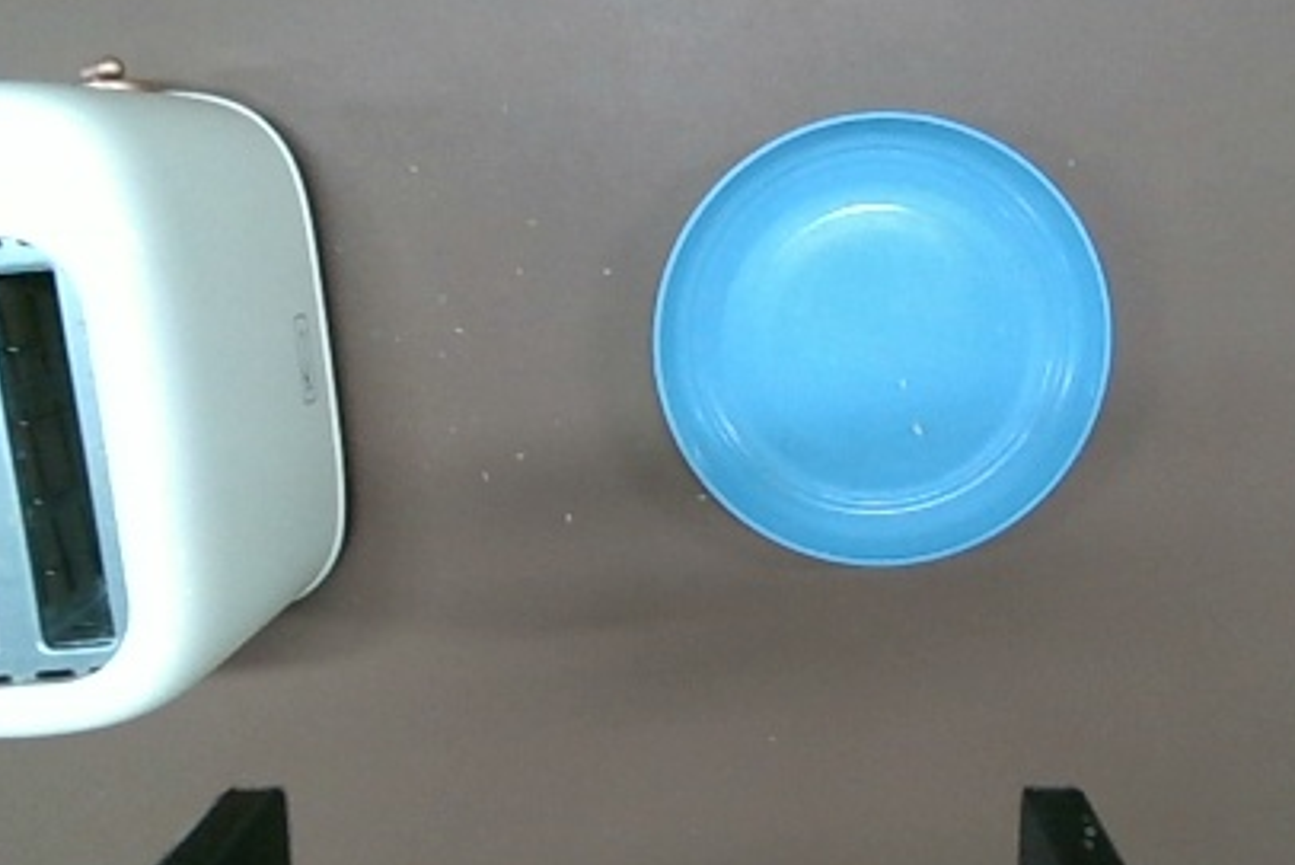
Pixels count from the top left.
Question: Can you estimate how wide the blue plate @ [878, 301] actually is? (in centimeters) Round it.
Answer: 20

